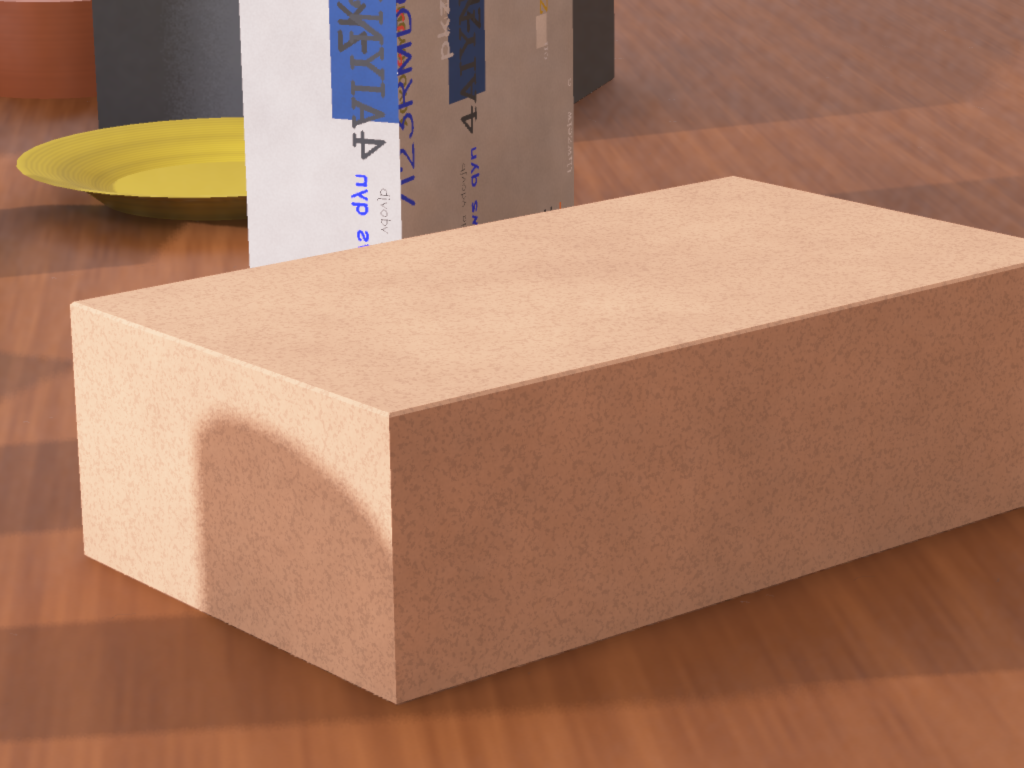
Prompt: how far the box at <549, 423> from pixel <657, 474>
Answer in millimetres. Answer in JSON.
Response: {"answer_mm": 39}

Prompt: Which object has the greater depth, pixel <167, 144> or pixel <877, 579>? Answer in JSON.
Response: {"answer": "pixel <167, 144>"}

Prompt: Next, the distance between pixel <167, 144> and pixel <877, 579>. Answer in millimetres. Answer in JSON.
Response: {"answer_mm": 585}

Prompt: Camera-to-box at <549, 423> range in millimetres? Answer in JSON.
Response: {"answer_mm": 643}

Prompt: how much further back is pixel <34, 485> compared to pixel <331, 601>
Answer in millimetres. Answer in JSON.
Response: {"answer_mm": 147}

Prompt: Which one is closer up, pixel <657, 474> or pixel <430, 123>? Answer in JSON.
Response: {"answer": "pixel <657, 474>"}

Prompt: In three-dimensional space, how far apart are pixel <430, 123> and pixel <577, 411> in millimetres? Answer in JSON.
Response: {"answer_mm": 318}

